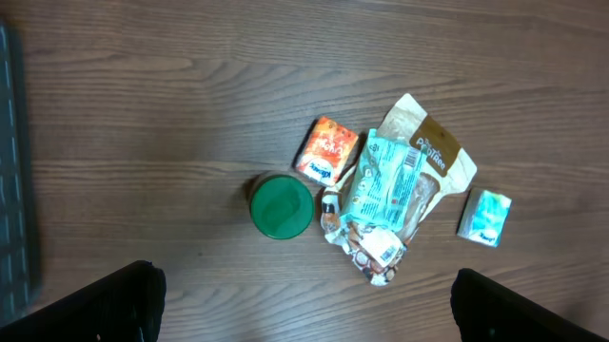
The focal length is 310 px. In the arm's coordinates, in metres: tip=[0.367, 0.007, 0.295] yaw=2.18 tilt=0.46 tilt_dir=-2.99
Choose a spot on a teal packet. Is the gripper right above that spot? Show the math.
Teal packet: at (390, 162)
Where the gripper would land: (257, 195)
Error right in the picture ≈ 0.164 m
Error up in the picture ≈ 0.033 m
Picture right, in the arm's axes = (cos(yaw), sin(yaw)) = (cos(2.18), sin(2.18)) = (-0.572, 0.820)
Picture up, in the arm's axes = (-sin(yaw), cos(yaw)) = (-0.820, -0.572)
Move = error right · picture right + error up · picture up = 0.164 · (-0.572, 0.820) + 0.033 · (-0.820, -0.572) = (-0.121, 0.116) m
Goal = tip + move = (0.367, 0.007) + (-0.121, 0.116) = (0.246, 0.123) m
Length of the move = √((-0.121)² + 0.116²) = 0.168 m
Lined up (within 0.02 m)? 0.168 ≥ 0.02, so no
